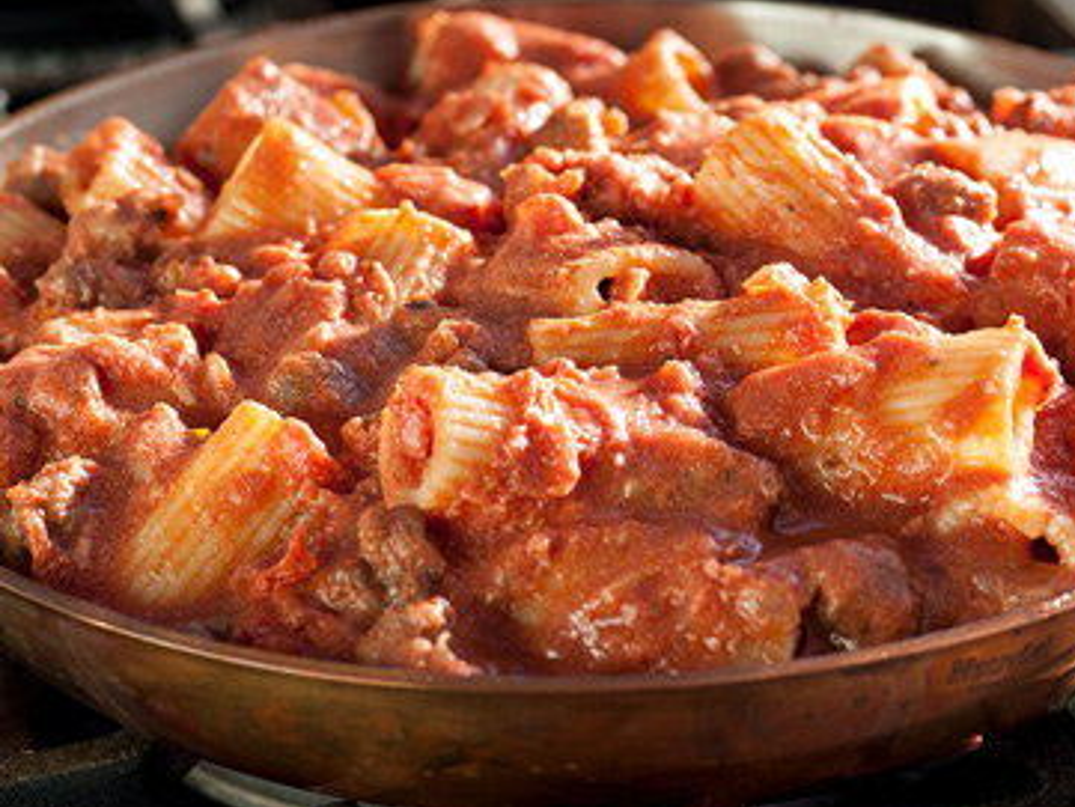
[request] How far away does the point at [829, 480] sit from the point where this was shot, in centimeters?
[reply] About 59.1 cm from the camera.
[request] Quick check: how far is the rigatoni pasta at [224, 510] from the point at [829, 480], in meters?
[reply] 0.107 m or so.
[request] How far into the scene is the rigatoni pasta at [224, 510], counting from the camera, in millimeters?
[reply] Estimated at 583 mm.
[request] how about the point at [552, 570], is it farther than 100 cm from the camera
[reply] no
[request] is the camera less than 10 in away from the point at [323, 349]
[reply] no
